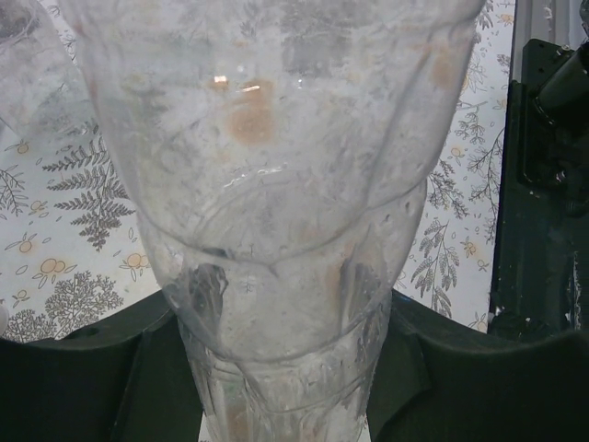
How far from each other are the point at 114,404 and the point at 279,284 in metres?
0.04

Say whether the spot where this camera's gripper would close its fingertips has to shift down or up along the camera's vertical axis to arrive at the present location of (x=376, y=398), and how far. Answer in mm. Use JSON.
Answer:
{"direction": "down", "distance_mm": 28}

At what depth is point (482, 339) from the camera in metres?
0.07

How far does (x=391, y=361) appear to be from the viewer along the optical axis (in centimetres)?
8.2

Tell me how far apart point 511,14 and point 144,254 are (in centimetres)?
49.2

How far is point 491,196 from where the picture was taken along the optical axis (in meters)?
0.32

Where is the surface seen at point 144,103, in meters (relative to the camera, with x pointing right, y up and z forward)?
(-0.025, 0.021, 0.063)

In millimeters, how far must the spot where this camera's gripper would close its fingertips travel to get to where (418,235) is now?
185

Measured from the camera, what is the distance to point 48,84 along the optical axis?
322mm

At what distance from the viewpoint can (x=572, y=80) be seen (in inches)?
12.80

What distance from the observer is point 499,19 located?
422mm

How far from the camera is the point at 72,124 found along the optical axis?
0.31 m

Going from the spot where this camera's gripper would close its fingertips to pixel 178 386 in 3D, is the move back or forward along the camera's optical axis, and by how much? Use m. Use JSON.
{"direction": "back", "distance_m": 0.059}

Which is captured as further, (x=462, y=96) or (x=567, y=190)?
(x=462, y=96)

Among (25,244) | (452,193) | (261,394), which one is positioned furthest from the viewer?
(452,193)

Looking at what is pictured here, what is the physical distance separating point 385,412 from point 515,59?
1.480 ft

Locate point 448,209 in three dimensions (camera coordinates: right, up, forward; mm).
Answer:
(140, 13, 311)

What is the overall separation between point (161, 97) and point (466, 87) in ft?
1.28

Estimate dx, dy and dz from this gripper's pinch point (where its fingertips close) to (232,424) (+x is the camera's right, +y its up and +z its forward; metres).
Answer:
(-0.013, -0.035, -0.055)

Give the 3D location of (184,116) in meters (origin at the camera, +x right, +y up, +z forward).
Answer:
(-0.018, 0.019, 0.062)

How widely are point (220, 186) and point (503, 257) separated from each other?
0.31 metres

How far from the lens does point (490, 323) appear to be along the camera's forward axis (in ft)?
0.91

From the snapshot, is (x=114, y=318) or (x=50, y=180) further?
(x=50, y=180)

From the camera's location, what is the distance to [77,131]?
306 millimetres

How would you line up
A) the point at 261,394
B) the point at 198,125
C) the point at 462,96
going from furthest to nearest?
the point at 462,96 > the point at 261,394 > the point at 198,125

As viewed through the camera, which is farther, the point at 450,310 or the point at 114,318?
the point at 450,310

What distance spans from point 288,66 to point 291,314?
47mm
